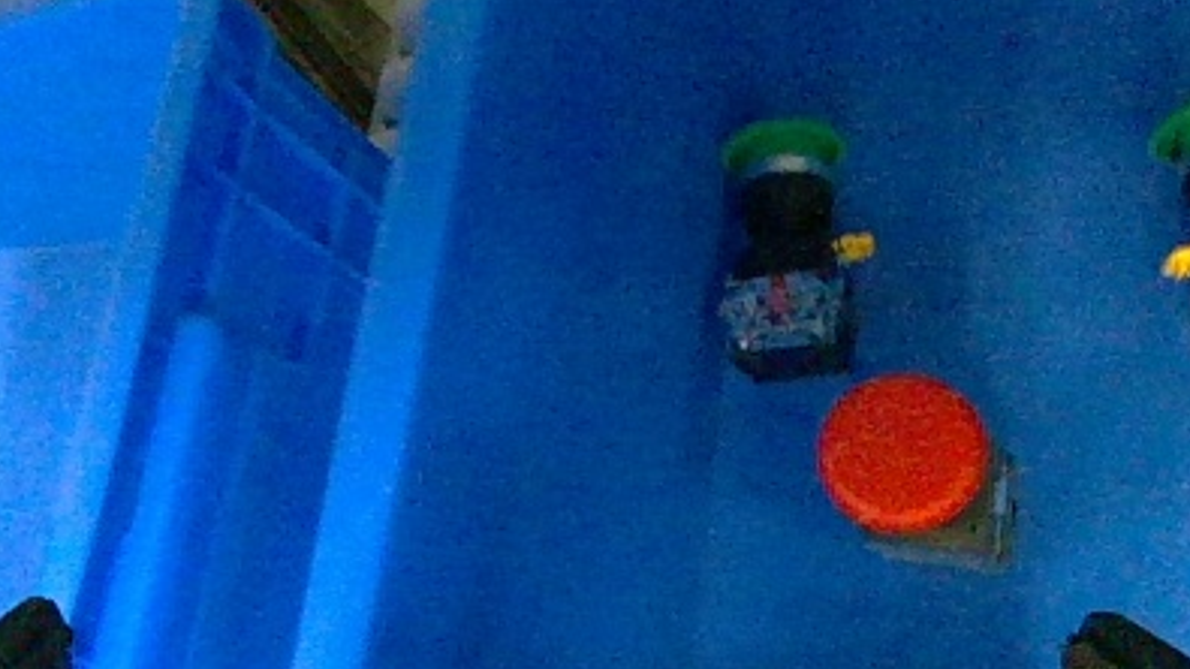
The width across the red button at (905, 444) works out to thirty-seven millimetres.
